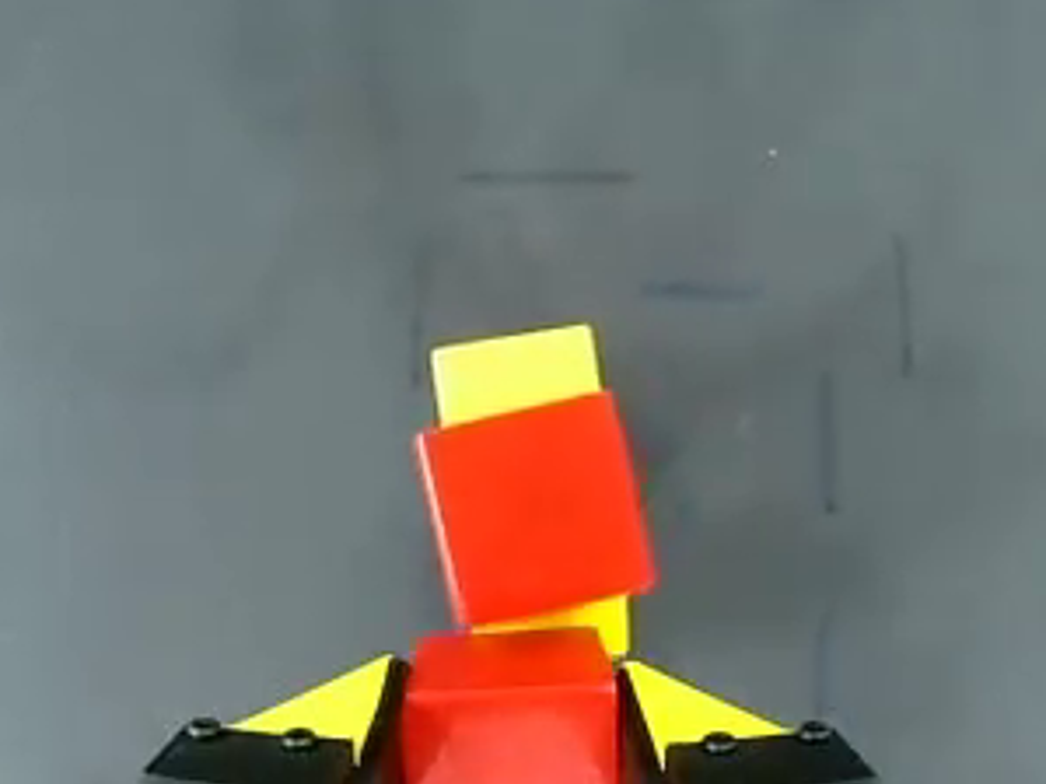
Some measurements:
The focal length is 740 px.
need width of the seated red cube at 526,505
Tell me briefly.

Looks like 30 millimeters.

Report the depth value at the held red cube at 512,771. Answer in a sentence.

The held red cube at 512,771 sits about 94 millimeters away.

Can you estimate how far the held red cube at 512,771 is from the seated red cube at 526,505? Tell me briefly.

39 millimeters

distance from camera to the seated red cube at 526,505? Answer in a sentence.

I'd estimate 106 millimeters.

